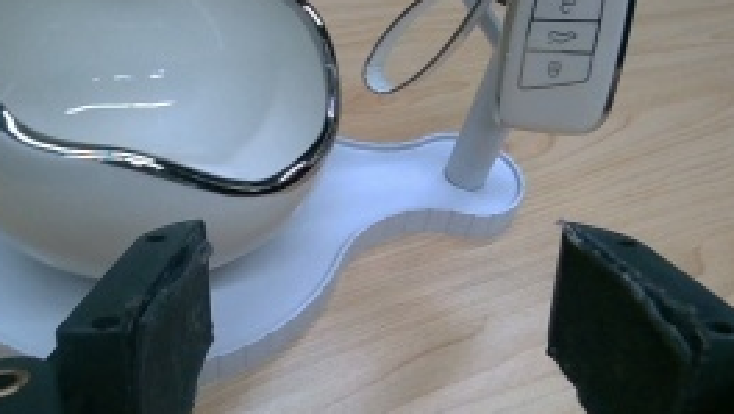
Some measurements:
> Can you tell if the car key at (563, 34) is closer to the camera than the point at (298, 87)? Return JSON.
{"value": true}
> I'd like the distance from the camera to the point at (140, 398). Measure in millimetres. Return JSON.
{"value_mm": 68}
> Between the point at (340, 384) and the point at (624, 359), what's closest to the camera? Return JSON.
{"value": "point at (624, 359)"}
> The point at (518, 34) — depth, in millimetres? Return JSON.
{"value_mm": 212}
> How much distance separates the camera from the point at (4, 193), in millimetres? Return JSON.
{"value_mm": 157}
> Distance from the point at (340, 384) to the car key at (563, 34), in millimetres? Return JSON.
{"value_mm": 144}
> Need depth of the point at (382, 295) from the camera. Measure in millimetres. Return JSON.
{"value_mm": 252}
